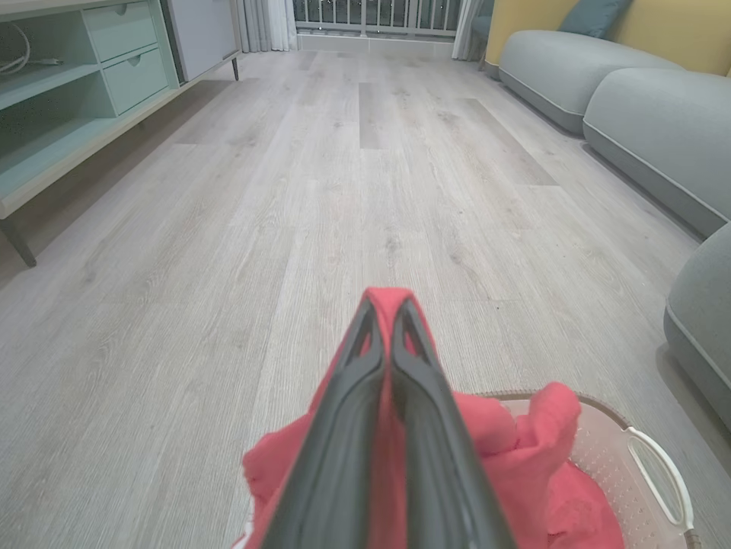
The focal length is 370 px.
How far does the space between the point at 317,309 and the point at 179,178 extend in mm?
845

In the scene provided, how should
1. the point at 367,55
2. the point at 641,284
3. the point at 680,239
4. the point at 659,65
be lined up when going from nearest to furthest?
the point at 641,284
the point at 680,239
the point at 659,65
the point at 367,55

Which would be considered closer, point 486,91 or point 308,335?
point 308,335

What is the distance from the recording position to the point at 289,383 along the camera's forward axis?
68.6 centimetres

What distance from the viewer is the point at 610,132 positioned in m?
1.418

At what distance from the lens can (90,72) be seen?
41.94 inches

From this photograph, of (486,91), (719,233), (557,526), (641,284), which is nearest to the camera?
(557,526)

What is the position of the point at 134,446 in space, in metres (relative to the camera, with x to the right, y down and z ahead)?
(-0.359, 0.267, 0.604)

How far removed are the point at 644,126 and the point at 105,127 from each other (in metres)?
1.813

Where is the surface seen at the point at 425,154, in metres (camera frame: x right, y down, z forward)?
(0.254, -0.517, 1.559)

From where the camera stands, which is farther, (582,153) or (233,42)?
(233,42)

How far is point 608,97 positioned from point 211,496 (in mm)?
1857

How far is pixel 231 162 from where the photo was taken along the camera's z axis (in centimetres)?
144.1

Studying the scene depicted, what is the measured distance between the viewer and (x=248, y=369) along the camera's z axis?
0.712m

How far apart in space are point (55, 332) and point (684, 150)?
5.690ft

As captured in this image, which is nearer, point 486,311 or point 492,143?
point 486,311

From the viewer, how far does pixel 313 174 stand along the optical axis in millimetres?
1376

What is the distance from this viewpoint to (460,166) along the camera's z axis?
57.48 inches

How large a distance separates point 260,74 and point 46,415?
2654mm

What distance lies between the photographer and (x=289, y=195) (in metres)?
1.239

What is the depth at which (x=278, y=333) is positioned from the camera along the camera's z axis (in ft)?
2.554

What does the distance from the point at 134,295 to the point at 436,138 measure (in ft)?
4.556

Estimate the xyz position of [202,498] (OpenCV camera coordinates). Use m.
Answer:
(-0.229, 0.315, 0.544)
